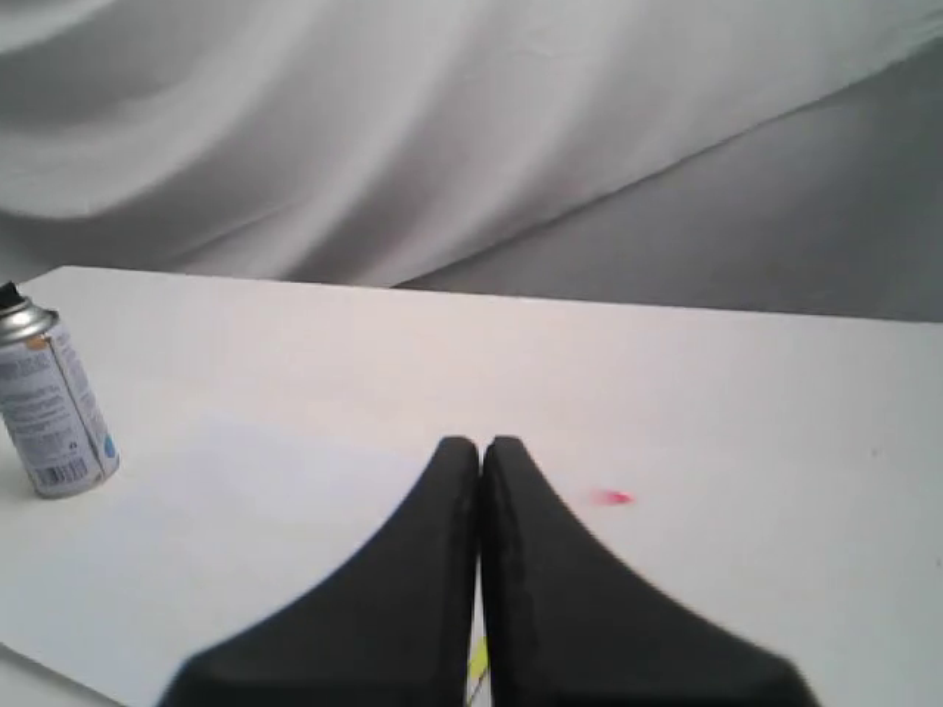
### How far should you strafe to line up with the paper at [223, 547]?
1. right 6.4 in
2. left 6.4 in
2.

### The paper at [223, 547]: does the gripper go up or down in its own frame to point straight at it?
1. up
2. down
2.

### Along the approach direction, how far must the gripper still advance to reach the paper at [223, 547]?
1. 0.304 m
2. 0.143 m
1.

